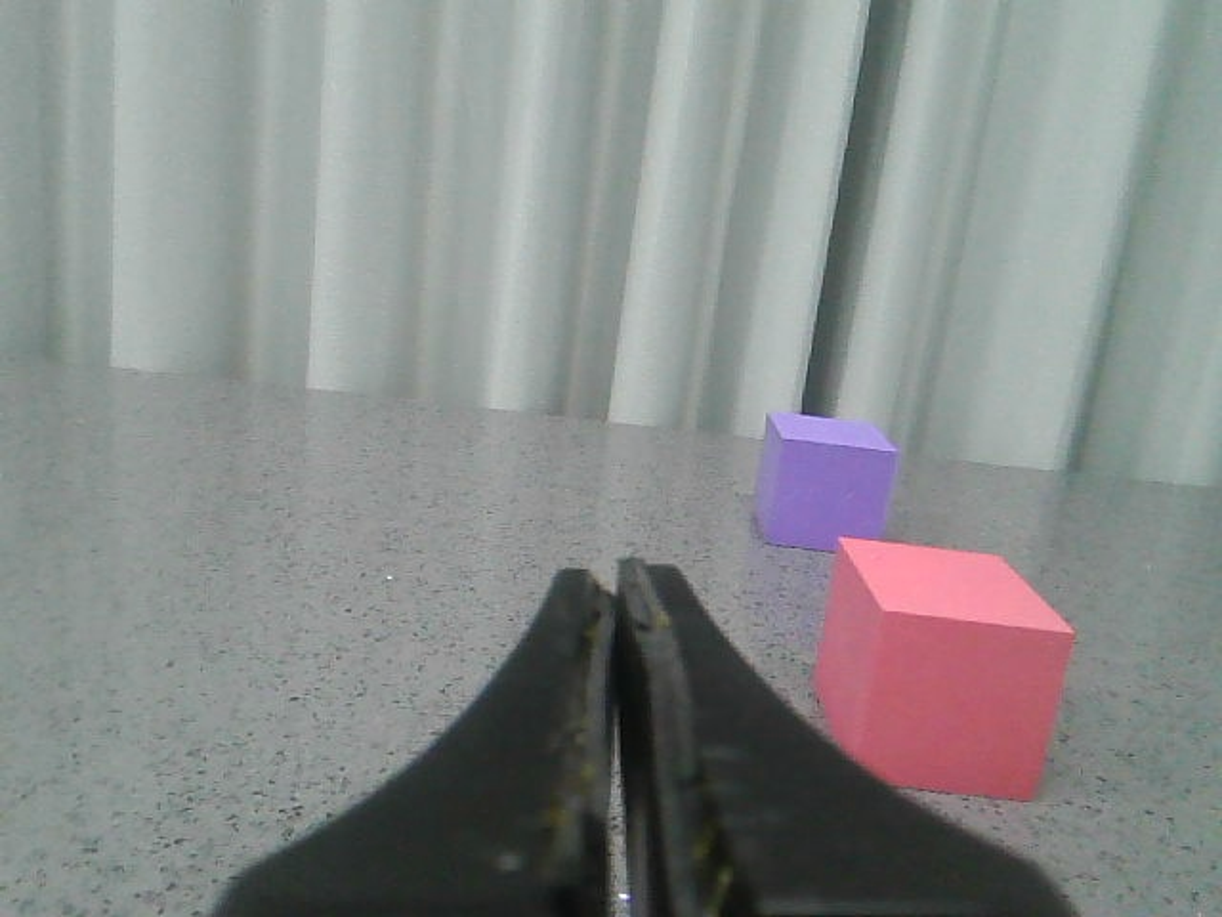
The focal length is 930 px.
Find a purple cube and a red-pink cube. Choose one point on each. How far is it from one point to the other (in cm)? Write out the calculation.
Purple cube: pixel (823, 482), depth: about 49.3 cm
Red-pink cube: pixel (940, 665), depth: about 29.5 cm
Gap in the image plane: about 4.4 cm
Depth gap = 49.3 - 29.5 = 19.8 cm
Straight-line distance = sqrt(gap in the image plane^2 + depth gap^2) = sqrt(4.4^2 + 19.8^2) = 20.3 cm
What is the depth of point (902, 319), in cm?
71.2
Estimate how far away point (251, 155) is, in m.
0.707
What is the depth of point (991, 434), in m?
0.743
